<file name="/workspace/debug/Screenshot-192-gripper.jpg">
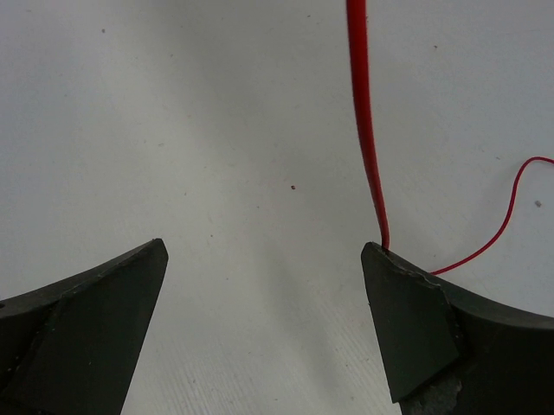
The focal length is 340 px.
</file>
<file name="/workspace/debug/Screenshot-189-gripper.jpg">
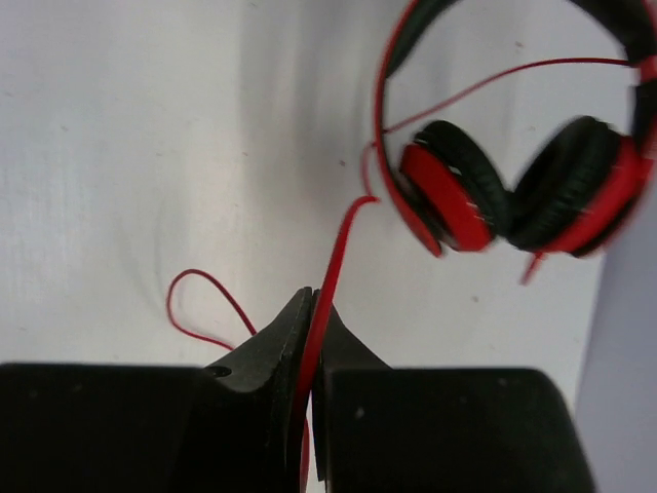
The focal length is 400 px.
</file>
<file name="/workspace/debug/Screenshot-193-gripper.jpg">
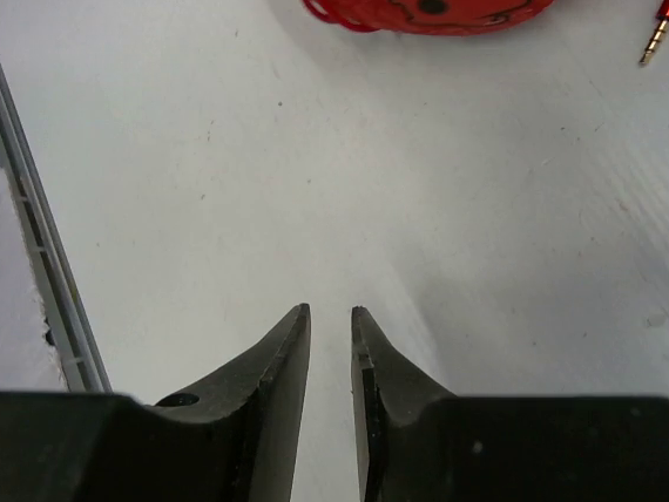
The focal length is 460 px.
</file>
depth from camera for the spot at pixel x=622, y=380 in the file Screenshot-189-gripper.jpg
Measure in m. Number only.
0.511
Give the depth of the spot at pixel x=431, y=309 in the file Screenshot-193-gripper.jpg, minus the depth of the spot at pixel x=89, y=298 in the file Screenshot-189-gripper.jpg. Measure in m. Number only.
-0.129
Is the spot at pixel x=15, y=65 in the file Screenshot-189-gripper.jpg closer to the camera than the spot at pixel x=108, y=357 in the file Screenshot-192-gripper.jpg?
no
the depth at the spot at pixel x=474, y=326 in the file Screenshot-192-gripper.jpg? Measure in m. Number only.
0.070
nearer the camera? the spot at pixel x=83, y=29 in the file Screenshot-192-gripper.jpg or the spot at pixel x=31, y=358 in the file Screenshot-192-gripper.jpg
spot at pixel x=31, y=358 in the file Screenshot-192-gripper.jpg
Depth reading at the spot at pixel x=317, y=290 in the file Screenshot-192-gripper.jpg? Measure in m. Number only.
0.290
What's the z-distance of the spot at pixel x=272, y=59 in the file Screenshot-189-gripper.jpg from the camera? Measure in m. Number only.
0.348
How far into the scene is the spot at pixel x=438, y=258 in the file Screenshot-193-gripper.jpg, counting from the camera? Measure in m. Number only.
0.191
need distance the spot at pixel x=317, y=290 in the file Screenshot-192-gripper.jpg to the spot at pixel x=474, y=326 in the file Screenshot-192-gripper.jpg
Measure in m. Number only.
0.225
